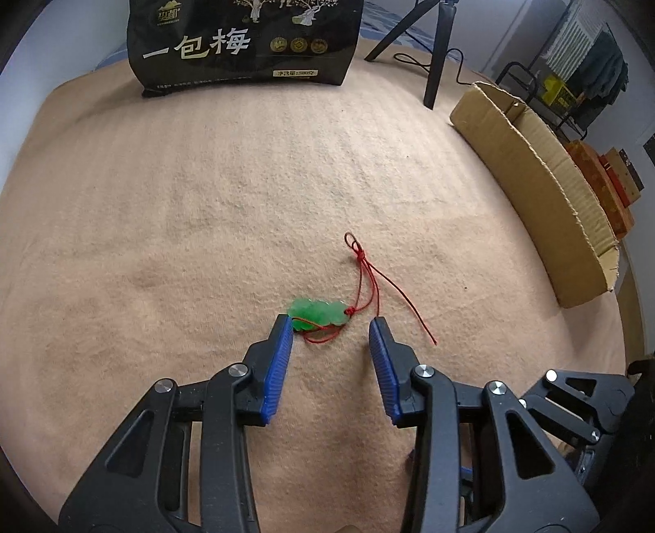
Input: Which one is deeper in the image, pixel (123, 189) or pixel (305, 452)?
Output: pixel (123, 189)
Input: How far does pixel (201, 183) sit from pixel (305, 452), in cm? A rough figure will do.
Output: 17
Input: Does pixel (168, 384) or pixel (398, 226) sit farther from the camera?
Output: pixel (398, 226)
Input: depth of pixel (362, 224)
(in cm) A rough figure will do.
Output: 16
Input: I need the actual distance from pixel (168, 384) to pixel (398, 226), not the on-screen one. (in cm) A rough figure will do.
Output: 15
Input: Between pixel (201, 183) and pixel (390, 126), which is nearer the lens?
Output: pixel (201, 183)
